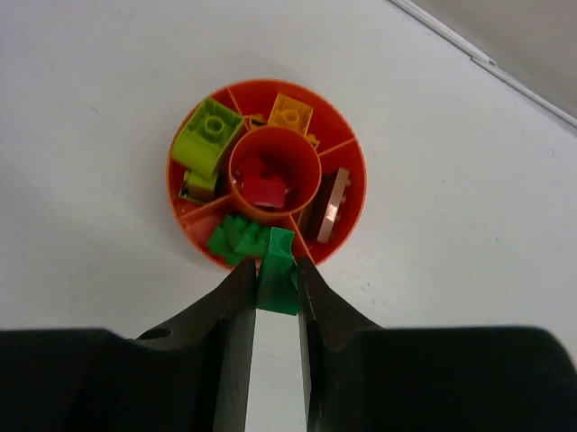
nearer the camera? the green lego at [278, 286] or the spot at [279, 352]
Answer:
The green lego at [278, 286].
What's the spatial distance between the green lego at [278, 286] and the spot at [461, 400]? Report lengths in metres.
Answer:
0.118 m.
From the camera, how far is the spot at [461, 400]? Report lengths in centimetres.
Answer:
3.0 cm.
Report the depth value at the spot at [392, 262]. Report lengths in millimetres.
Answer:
377 mm.
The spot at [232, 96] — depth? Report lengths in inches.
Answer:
10.5 in.
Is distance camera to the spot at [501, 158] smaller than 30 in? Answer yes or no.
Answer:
Yes.
